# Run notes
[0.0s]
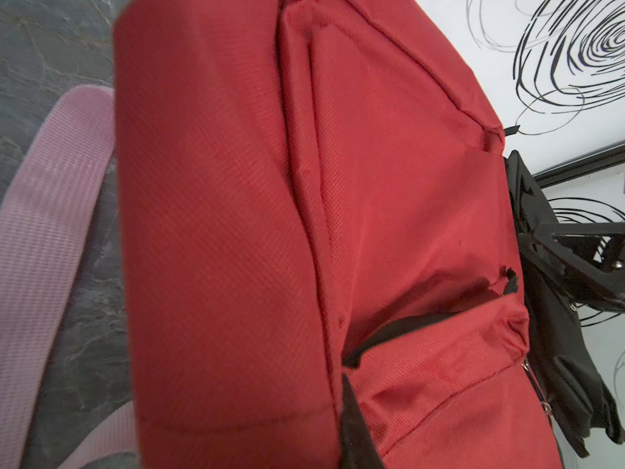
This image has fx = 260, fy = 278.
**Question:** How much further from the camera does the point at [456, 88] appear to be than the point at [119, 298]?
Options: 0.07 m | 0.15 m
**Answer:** 0.07 m

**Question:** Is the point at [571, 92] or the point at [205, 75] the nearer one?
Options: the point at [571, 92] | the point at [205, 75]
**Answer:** the point at [205, 75]

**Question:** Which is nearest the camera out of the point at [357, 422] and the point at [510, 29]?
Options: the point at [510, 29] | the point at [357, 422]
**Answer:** the point at [357, 422]

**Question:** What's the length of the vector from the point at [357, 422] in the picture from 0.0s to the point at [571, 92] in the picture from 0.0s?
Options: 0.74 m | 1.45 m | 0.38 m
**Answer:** 0.74 m

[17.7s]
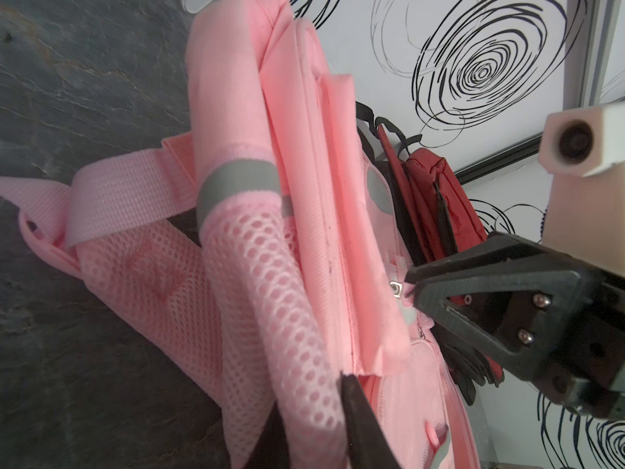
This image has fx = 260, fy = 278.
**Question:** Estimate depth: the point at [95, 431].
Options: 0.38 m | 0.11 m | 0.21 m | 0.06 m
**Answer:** 0.11 m

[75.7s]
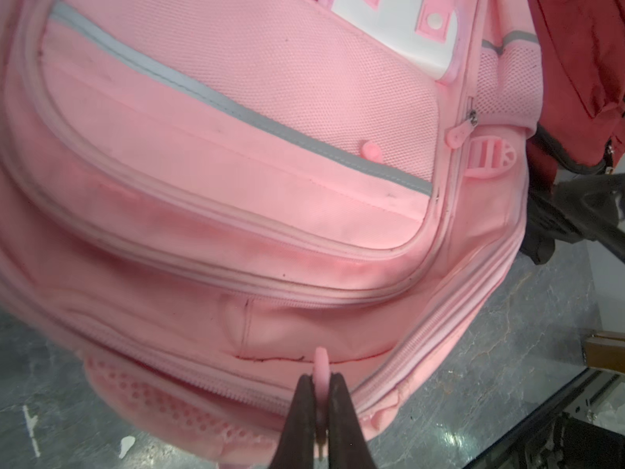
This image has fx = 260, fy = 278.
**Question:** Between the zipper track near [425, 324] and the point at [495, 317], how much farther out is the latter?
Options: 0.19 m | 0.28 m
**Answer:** 0.19 m

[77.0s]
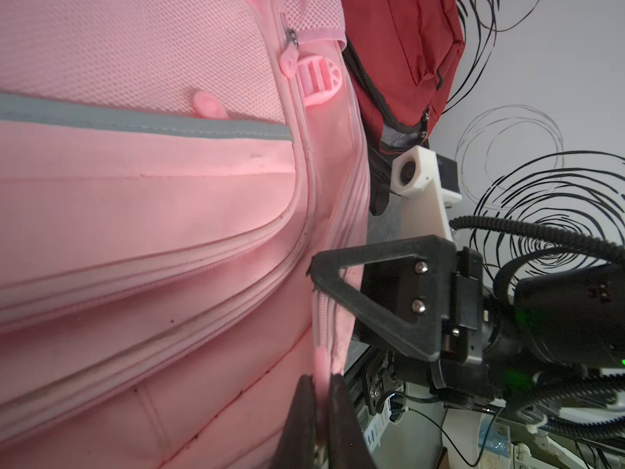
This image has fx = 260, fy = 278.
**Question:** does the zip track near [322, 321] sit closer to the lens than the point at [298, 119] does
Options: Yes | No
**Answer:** Yes

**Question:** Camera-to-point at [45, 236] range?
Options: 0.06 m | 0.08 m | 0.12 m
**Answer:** 0.08 m

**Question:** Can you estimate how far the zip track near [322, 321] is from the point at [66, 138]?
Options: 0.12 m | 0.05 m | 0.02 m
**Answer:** 0.12 m

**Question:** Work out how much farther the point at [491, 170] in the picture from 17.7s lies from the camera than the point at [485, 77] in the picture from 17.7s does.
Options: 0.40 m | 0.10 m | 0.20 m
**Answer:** 0.20 m

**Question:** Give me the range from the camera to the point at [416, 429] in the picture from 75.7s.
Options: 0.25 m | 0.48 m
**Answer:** 0.25 m

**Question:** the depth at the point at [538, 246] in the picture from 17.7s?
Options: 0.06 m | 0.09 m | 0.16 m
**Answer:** 0.16 m

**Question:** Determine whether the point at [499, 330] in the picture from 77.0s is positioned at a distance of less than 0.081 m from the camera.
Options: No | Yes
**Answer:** No

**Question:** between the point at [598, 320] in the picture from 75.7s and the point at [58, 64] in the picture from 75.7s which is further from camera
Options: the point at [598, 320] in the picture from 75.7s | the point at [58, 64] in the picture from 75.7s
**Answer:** the point at [598, 320] in the picture from 75.7s

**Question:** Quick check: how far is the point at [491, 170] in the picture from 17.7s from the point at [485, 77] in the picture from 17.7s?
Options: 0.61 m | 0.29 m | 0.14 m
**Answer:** 0.29 m

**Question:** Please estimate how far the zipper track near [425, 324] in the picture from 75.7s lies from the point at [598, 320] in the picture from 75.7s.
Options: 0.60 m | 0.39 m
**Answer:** 0.60 m

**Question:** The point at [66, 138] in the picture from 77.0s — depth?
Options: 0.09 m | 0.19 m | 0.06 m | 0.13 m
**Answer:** 0.09 m

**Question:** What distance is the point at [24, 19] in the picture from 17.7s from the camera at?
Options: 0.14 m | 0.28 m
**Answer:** 0.14 m

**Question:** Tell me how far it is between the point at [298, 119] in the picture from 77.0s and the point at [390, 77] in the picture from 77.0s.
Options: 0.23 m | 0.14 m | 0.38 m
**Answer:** 0.23 m

